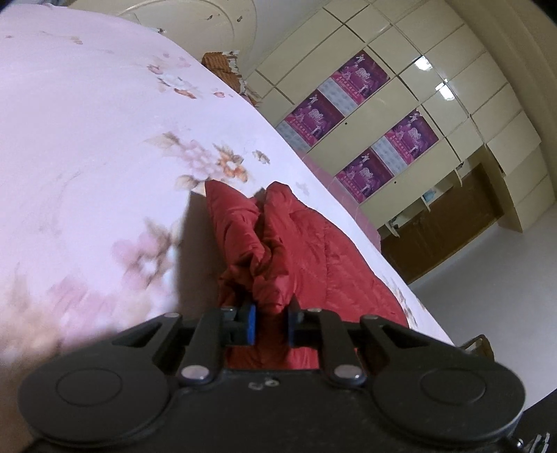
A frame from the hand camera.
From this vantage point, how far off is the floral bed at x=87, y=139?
18 cm.
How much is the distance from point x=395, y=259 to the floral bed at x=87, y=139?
Just about 323 cm.
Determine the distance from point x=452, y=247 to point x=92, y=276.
I'd say 343 cm.
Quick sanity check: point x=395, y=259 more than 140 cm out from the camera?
Yes.
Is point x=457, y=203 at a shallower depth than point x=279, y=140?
No.
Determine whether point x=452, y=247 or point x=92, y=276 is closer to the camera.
Point x=92, y=276.
